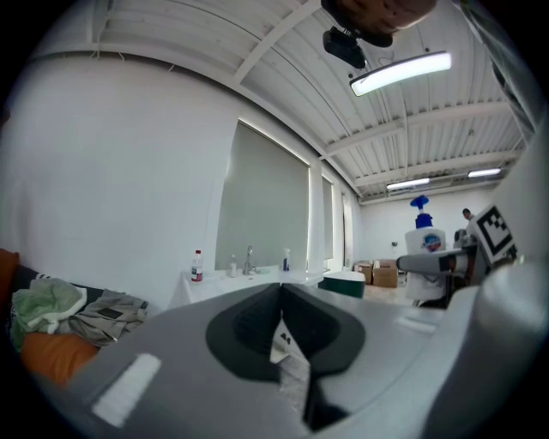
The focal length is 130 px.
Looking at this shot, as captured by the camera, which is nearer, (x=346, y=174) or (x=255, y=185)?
(x=255, y=185)

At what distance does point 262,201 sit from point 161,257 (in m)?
1.098

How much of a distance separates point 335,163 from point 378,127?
1.030m

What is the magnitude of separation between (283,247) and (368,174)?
118.22 inches

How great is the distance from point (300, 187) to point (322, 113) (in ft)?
3.779

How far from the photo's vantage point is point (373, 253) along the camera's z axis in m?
3.458

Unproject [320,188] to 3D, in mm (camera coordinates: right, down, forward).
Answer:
(770, -537, 2148)

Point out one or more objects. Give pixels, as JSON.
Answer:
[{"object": "thin white slip", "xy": [286, 356]}]

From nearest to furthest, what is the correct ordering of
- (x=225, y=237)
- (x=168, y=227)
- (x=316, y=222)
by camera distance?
(x=168, y=227), (x=225, y=237), (x=316, y=222)

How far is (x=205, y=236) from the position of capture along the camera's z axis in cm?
89.3

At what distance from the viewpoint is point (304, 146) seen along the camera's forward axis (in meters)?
1.934

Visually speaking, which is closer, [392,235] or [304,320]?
[304,320]

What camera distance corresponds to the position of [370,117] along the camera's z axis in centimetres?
134.7

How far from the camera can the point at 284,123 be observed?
1584 millimetres

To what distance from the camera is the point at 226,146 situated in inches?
41.91

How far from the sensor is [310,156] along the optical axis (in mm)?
2055

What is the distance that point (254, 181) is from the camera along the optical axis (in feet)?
4.679

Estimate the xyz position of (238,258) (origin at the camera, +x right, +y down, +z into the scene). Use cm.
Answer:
(-37.7, 39.2, 121.9)
